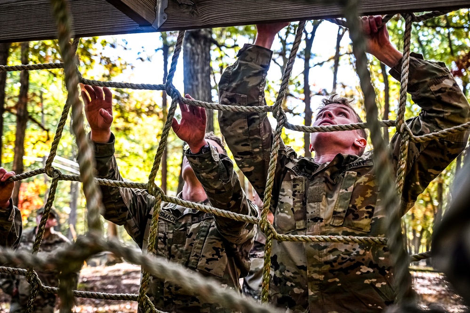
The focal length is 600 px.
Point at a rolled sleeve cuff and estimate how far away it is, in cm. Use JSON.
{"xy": [255, 55], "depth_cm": 237.0}
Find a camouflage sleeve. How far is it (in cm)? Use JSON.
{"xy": [250, 125], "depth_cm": 238.3}
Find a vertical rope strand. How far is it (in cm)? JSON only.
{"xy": [274, 158], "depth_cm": 208.8}
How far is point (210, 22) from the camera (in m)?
2.089
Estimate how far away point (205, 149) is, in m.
2.347
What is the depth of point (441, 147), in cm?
215.1
